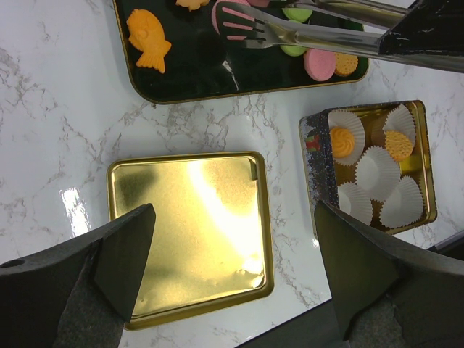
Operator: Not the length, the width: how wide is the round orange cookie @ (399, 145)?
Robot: Just about 4.6 cm.
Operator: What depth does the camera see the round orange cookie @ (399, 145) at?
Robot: The round orange cookie @ (399, 145) sits about 39.9 cm away.
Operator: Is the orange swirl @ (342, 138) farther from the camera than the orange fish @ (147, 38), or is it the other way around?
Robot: The orange swirl is the more distant one.
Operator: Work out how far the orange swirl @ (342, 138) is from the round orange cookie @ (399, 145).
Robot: About 9.6 cm apart.
